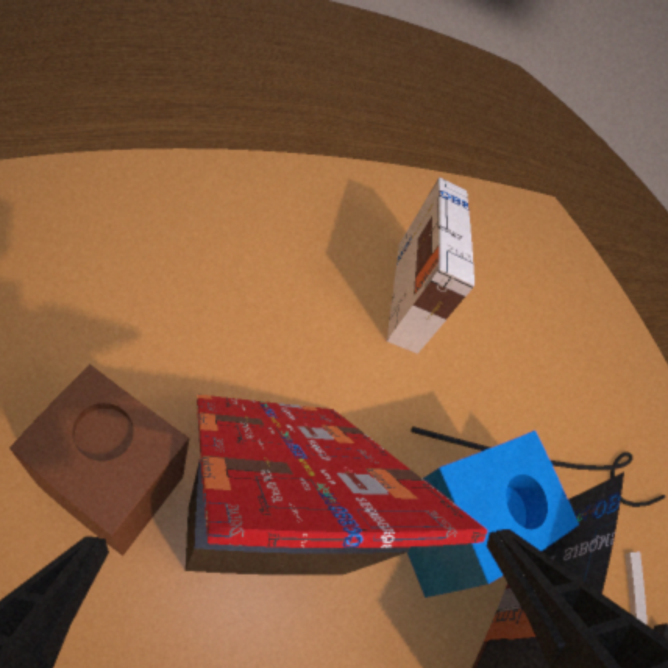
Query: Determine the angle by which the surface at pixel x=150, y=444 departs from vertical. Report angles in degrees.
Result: 90
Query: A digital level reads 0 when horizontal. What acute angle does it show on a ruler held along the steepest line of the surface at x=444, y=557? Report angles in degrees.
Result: 90
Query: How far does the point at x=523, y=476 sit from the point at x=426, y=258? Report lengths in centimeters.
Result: 16.5
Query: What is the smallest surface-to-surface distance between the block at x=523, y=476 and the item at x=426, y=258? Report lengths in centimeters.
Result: 9.9
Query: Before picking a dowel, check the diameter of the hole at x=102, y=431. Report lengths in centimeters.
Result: 2.9
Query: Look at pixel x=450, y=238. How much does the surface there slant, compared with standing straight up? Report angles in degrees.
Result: 90
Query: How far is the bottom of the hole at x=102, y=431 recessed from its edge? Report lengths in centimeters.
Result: 0.6
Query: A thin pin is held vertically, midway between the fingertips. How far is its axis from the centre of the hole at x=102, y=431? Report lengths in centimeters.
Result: 8.9
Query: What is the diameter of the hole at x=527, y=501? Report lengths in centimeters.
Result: 3.3
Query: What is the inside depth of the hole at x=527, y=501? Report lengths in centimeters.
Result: 2.0
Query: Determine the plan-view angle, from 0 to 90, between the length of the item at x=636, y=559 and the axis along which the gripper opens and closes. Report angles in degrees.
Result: 84
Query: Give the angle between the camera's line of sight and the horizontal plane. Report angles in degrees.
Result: 48
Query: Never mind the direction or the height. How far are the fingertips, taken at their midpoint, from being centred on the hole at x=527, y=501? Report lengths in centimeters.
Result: 16.8
